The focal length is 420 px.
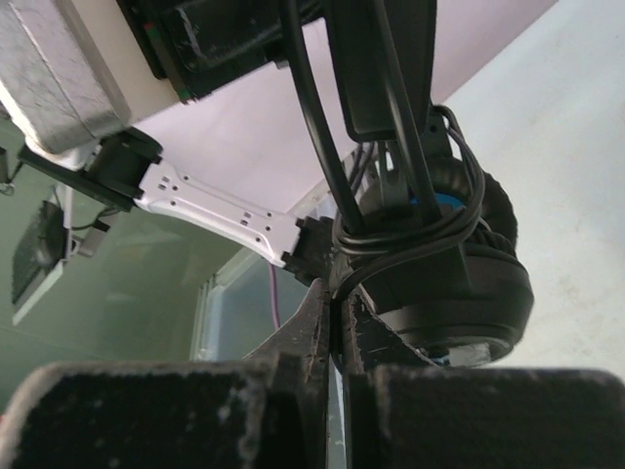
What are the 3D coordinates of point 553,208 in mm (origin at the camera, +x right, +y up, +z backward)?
(264, 28, -443)

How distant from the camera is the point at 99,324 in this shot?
153.1 centimetres

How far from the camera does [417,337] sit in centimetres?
17.6

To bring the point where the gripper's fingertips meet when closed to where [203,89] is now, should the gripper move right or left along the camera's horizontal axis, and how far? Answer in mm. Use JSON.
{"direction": "left", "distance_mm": 51}

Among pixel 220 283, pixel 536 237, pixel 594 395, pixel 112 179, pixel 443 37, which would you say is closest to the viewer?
pixel 594 395

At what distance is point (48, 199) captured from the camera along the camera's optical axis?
2.529ft

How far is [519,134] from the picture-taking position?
526 millimetres

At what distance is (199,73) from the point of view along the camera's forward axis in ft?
0.531

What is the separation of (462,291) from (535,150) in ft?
1.343

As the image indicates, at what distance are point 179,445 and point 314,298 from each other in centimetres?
8.8

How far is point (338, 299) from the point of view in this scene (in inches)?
4.65

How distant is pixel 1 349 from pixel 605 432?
189.6 centimetres

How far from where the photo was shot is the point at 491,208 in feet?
0.765

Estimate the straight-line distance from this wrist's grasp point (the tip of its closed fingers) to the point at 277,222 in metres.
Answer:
0.382

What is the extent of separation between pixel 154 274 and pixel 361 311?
1.432m

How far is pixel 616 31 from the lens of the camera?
0.478 metres

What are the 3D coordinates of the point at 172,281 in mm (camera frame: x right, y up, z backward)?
(-477, -162, -1469)

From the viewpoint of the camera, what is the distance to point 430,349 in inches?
7.14

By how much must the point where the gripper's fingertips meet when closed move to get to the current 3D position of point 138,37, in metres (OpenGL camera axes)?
(-0.069, 0.087, 0.000)

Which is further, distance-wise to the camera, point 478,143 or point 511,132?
point 478,143

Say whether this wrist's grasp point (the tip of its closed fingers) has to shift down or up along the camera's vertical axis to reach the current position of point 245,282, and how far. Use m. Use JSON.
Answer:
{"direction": "down", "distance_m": 0.090}

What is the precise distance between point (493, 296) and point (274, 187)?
0.744 m

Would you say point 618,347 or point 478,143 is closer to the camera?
point 618,347

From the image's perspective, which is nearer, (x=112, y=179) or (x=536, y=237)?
(x=536, y=237)

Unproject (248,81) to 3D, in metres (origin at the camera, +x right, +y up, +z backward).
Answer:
(-0.108, 0.261, -0.724)

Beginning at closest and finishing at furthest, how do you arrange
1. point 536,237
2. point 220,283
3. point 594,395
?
1. point 594,395
2. point 536,237
3. point 220,283
